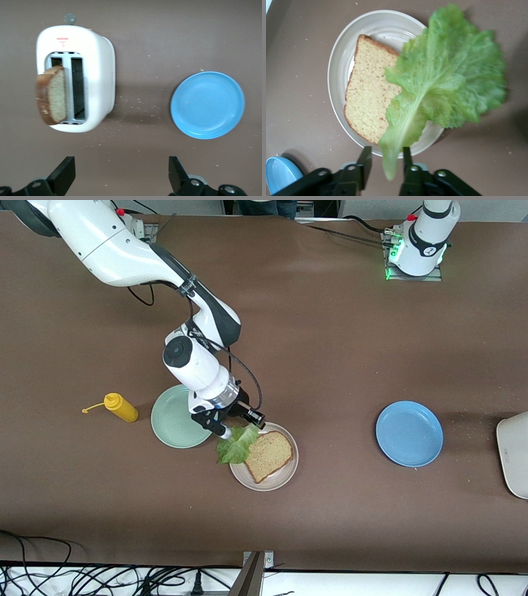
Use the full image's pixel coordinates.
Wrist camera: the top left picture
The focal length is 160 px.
- Give the along-axis distance from the fingertip plane to the white toaster at (x=98, y=81).
(A) 8.4 cm (B) 16.3 cm (C) 4.3 cm (D) 2.2 cm
- (B) 16.3 cm
- State the up/down offset of the blue plate at (x=207, y=104) from the gripper's pointing line in the gripper's frame.
(A) 2.2 cm up (B) 2.2 cm down
- (A) 2.2 cm up
- Before approaching the white toaster at (x=98, y=81), how far must I move horizontally and vertically to be lined up?
(A) 5.8 cm to the right, 8.4 cm up (B) 5.8 cm to the left, 8.4 cm up (C) 5.8 cm to the left, 8.4 cm down (D) 5.8 cm to the right, 8.4 cm down
- (B) 5.8 cm to the left, 8.4 cm up
- how far is the blue plate at (x=207, y=104) in front of gripper along the direction its pointing
(A) 59.1 cm (B) 7.7 cm (C) 30.0 cm (D) 15.2 cm
- (C) 30.0 cm
